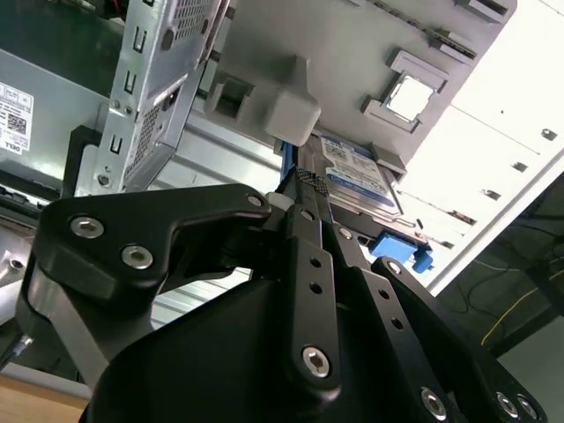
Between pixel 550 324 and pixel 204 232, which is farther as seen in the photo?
pixel 550 324

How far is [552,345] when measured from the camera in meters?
1.591

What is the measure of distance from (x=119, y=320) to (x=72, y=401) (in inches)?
72.27

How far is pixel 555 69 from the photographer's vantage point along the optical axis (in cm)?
32.4

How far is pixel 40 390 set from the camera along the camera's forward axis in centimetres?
151.8

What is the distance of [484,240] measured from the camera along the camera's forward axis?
429 mm

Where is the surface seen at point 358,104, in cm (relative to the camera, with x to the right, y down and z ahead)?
(7.6, -10.3, 34.1)

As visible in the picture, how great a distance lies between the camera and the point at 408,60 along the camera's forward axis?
0.310m

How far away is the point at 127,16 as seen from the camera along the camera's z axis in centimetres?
16.1

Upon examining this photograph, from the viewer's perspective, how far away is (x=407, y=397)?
6.4 cm

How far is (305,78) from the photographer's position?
0.829ft

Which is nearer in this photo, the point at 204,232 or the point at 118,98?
the point at 204,232

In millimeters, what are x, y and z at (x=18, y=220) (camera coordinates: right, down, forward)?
(-336, 14, 444)

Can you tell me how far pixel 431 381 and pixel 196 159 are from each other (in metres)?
0.354

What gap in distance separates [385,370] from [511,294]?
1.865 meters

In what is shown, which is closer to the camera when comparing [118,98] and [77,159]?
[118,98]

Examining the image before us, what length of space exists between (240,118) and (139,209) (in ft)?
0.803

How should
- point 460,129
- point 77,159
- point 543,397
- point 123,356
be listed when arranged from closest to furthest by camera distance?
point 123,356 < point 77,159 < point 460,129 < point 543,397

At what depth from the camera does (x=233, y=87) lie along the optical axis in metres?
0.328

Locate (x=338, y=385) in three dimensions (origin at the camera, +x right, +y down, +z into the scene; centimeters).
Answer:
(1.0, 3.1, 6.1)

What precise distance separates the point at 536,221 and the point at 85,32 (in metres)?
1.574

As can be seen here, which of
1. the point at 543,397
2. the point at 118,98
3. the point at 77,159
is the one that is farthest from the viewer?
the point at 543,397
